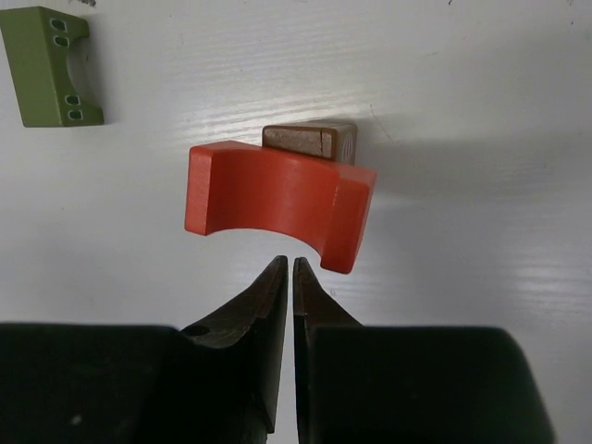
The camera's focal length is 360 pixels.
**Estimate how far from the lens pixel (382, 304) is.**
Estimated at 8 inches.

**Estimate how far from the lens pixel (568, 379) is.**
Estimated at 8 inches.

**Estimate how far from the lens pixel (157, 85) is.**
Estimated at 8 inches.

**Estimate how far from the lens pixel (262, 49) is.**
Estimated at 7 inches.

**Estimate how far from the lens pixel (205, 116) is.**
Estimated at 8 inches.

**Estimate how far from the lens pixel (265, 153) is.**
Estimated at 5 inches.

